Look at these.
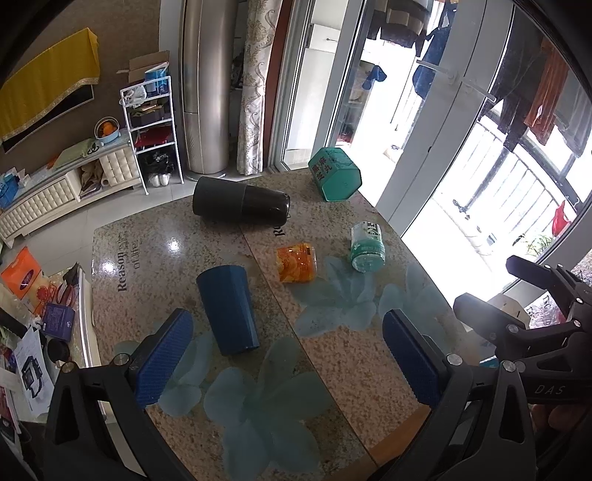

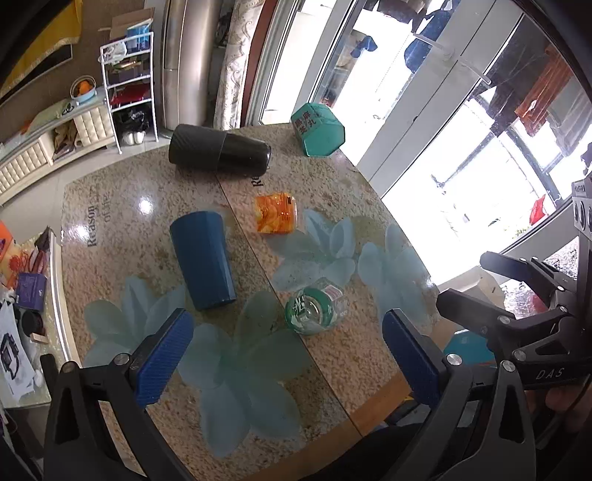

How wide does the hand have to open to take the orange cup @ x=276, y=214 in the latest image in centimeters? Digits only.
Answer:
6.0
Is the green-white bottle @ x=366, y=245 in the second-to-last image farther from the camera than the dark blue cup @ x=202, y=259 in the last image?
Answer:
yes
